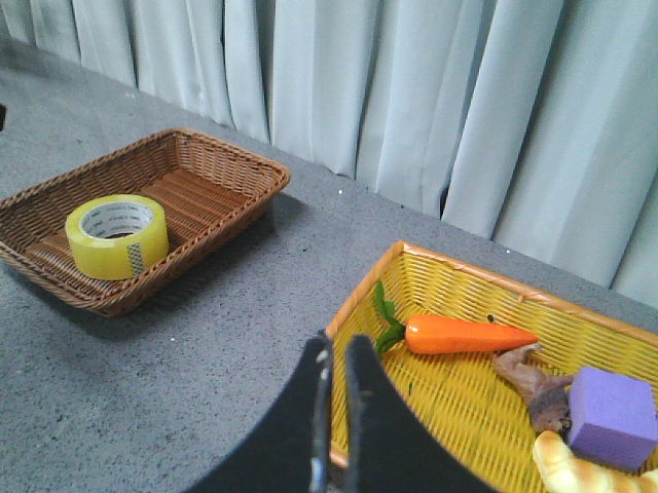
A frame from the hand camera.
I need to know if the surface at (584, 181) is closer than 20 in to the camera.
No.
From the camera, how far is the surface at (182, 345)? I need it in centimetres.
53.7
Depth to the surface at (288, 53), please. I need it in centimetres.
77.0
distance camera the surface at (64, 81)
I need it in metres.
1.060
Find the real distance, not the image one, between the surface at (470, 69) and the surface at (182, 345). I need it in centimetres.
47.0
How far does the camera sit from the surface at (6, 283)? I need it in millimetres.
593
